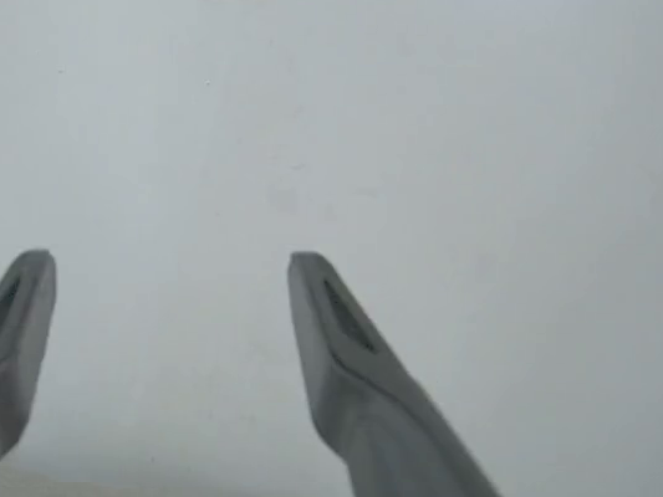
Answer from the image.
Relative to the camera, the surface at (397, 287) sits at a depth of 52 centimeters.
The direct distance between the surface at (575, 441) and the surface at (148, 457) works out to 37 centimeters.
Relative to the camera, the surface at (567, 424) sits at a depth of 59 centimeters.
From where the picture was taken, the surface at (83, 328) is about 47 centimeters away.
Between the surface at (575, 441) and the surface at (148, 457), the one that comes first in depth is the surface at (148, 457).
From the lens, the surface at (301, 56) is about 46 centimeters away.
